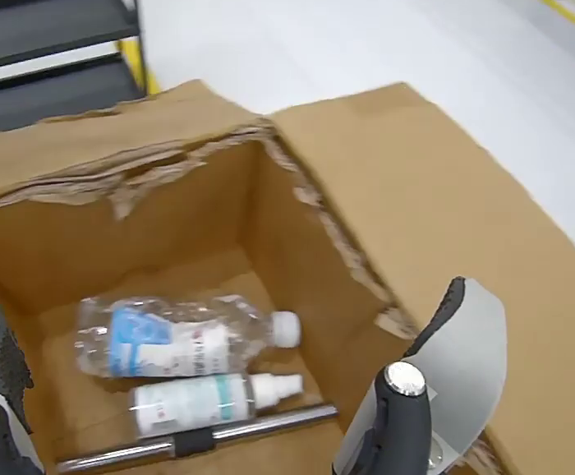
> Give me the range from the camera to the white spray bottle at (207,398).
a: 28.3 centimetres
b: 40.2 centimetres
a: 28.3 centimetres
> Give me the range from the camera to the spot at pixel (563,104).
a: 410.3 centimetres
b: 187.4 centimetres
b: 187.4 centimetres
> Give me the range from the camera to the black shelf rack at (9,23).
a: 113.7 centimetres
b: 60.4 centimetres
a: 113.7 centimetres
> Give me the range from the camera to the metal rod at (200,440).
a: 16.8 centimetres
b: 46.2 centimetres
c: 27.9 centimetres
c: 27.9 centimetres
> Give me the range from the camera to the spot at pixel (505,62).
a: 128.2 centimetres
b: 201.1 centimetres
b: 201.1 centimetres
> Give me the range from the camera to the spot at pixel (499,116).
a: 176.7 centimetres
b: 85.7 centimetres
a: 176.7 centimetres
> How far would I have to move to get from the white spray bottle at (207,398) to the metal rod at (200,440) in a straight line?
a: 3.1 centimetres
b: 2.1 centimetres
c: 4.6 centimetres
a: 3.1 centimetres
